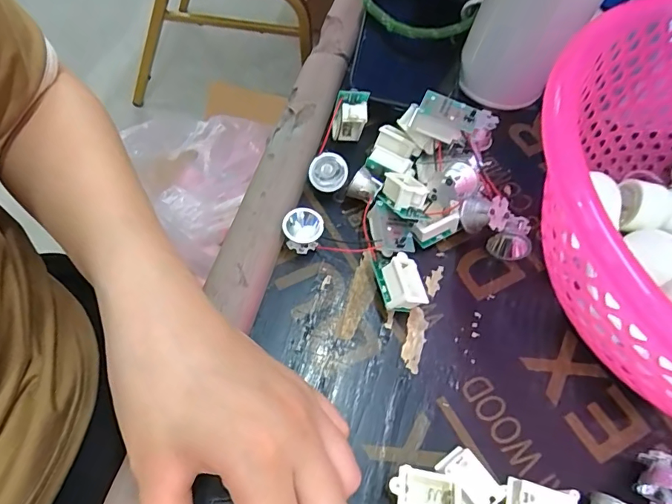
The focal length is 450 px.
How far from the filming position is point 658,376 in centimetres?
19.5

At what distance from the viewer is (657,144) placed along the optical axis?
0.319 metres

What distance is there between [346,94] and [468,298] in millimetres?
144

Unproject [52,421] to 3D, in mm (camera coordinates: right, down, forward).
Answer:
(-171, 103, 250)

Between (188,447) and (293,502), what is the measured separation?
4.2 centimetres

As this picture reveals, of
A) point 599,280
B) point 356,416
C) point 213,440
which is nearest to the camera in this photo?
point 213,440

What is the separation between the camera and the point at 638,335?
0.620ft

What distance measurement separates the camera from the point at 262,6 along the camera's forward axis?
1.063 meters

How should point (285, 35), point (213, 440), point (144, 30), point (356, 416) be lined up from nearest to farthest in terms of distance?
point (213, 440), point (356, 416), point (285, 35), point (144, 30)

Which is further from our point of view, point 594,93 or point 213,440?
point 594,93

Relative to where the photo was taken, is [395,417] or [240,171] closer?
[395,417]

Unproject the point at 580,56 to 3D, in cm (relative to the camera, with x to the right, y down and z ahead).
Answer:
(11.6, -9.4, 23.8)

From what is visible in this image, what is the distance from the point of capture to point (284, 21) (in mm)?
1013

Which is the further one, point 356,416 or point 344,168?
point 344,168

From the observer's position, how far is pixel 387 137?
0.294 meters

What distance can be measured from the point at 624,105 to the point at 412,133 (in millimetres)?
128

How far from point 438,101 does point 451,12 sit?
13.1cm

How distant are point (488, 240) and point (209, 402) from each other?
0.187m

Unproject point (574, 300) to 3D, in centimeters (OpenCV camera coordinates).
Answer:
(11.2, 2.4, 22.8)

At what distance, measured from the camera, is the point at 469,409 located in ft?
0.771

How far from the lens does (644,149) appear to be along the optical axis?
31.9 centimetres

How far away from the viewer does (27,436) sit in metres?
0.241

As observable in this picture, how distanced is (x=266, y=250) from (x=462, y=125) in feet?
0.426
